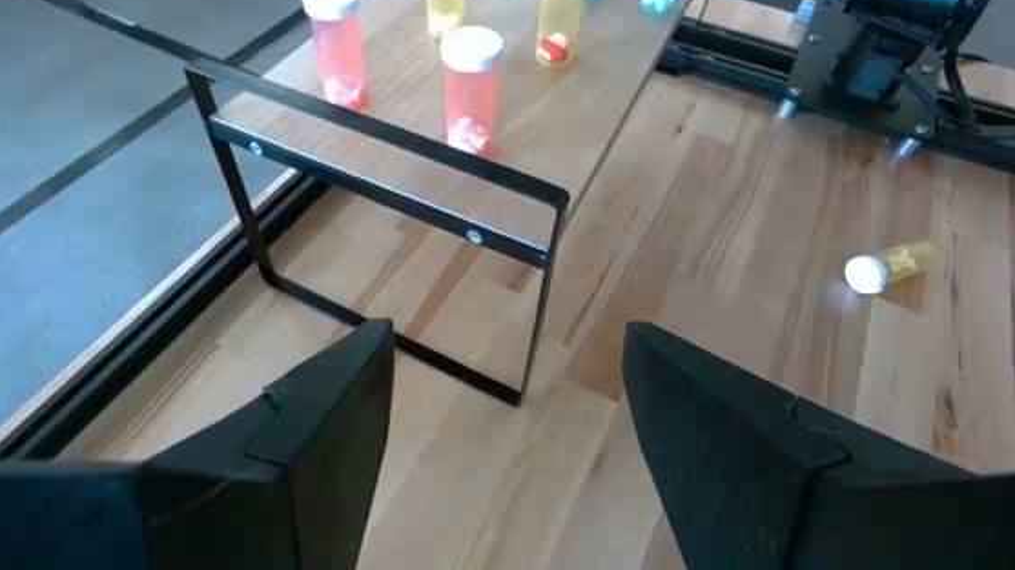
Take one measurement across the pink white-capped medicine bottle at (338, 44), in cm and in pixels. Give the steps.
True span ≈ 2.4 cm
Edge pixels: (313, 47), (360, 43)
Apparent span = sqrt((360 - 313)^2 + (47 - 43)^2) = 47 px
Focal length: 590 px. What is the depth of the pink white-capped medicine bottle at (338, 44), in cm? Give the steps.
Depth = focal length * true span / apparent span = 590 * 2.4 / 47 = 30.1 cm
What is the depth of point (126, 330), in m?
0.376
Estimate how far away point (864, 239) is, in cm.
45.9
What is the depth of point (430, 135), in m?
0.307
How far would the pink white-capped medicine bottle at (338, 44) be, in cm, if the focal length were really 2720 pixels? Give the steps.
Depth = focal length * true span / apparent span = 2720 * 2.4 / 47 = 138.9 cm
